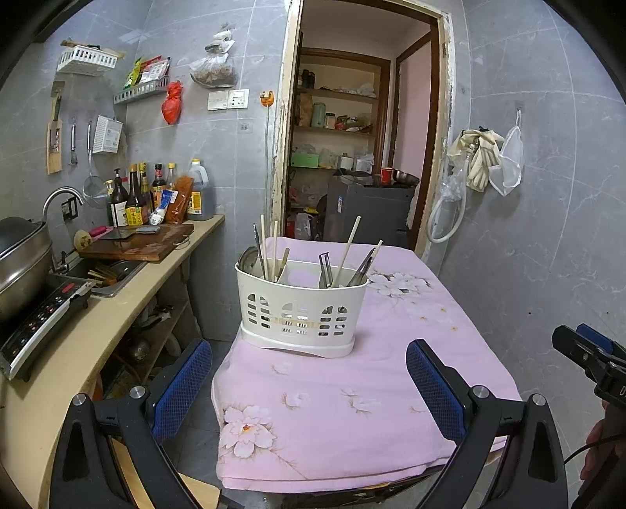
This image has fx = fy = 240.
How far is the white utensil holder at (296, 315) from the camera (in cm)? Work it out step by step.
Real size ≈ 17.4 cm
Edge pixels: (239, 297), (358, 316)
Size in pixels = √((358 − 239)² + (316 − 297)²) = 121 px
Depth = focal length × real size ÷ size in pixels = 240 × 17.4 ÷ 121 = 34.5 cm
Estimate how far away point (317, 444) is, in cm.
21.0
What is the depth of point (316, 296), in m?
0.309
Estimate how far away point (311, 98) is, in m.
1.787
